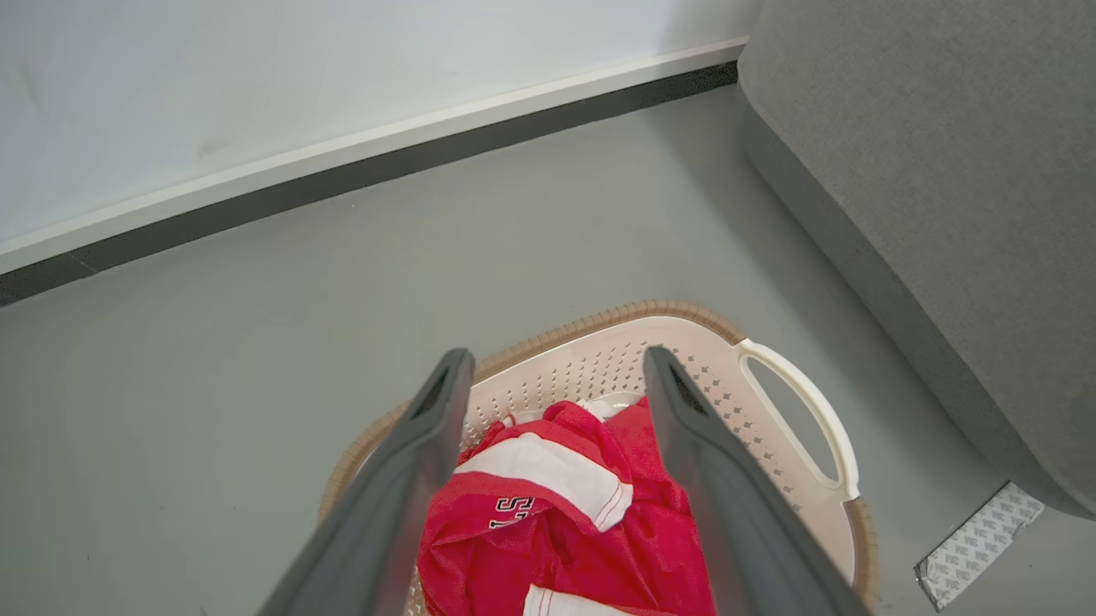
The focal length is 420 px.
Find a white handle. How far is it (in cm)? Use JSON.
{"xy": [751, 349], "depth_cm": 28.3}
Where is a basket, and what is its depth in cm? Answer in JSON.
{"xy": [580, 362], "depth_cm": 32.8}
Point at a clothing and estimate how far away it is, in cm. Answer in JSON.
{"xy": [561, 529], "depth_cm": 31.0}
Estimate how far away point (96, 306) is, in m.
0.42
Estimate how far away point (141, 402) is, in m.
0.39
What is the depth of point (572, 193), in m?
0.54
